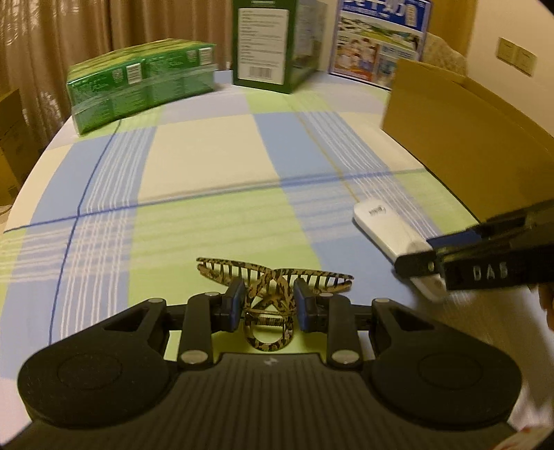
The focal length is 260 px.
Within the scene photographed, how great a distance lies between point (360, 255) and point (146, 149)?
278 mm

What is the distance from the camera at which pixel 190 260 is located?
0.192 meters

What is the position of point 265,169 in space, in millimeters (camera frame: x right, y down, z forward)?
(-6, -56, 277)

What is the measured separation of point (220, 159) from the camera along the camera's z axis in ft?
0.941

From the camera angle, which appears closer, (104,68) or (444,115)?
(444,115)

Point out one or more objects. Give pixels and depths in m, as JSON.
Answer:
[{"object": "tall green carton", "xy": [270, 42], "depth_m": 0.383}, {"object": "blue milk carton", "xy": [381, 35], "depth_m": 0.461}, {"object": "checked tablecloth", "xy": [208, 156], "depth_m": 0.289}, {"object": "remote", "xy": [384, 228], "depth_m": 0.209}, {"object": "open brown cardboard box", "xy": [467, 132], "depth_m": 0.225}, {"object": "wrapped green pack", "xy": [139, 83], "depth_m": 0.333}]

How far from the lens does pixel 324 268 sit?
0.194 meters

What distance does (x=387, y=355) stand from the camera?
5.8cm

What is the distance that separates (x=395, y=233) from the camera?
0.204 metres

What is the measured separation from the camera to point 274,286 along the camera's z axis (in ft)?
0.534

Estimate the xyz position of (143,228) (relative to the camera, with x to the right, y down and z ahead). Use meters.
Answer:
(-0.113, 0.007, 0.210)

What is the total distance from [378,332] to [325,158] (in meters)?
0.251

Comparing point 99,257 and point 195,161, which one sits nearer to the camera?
point 99,257

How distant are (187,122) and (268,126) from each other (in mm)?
120

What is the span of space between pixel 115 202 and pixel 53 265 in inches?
3.61

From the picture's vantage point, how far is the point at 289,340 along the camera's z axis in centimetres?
14.4

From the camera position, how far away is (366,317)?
93 millimetres

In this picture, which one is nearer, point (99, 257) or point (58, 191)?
point (99, 257)
